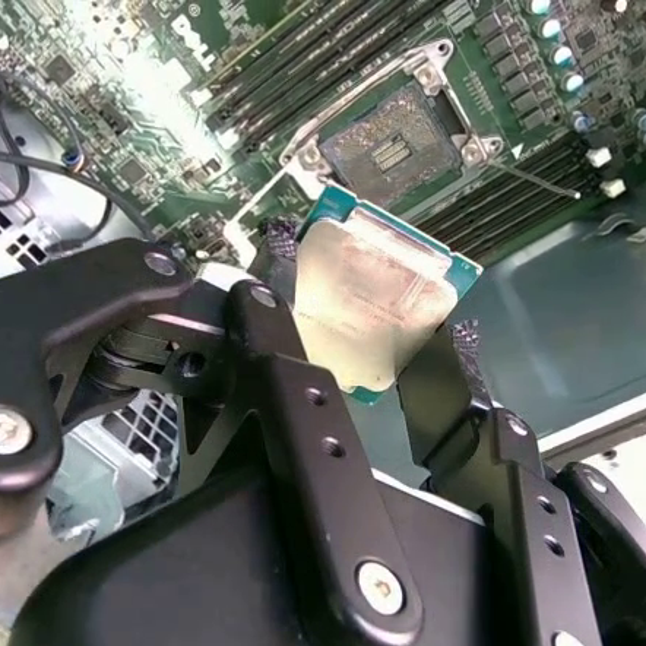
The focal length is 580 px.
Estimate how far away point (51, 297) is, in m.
0.083
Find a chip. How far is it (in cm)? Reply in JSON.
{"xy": [370, 300], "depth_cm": 14.6}
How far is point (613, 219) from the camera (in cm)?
30.4
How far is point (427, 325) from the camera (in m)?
0.150
